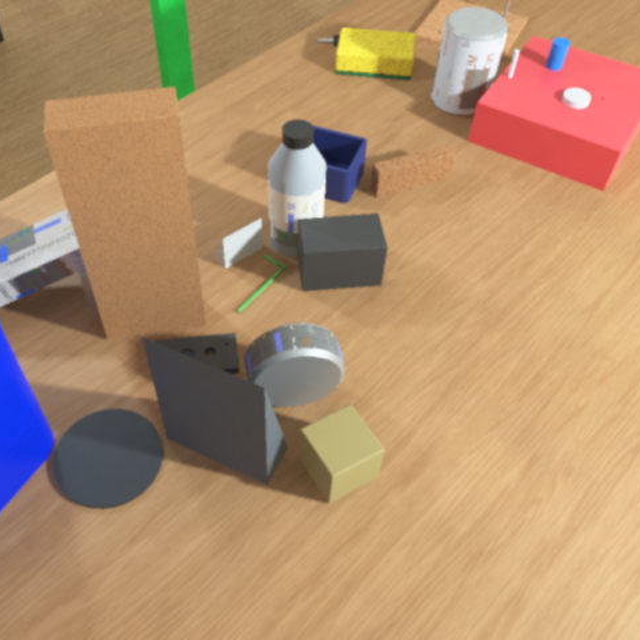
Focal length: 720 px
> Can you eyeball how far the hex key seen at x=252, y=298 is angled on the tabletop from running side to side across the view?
54°
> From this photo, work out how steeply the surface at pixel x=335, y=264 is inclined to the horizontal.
90°
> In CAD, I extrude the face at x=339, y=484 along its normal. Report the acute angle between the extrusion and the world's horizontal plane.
0°
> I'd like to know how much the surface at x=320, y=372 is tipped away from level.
90°
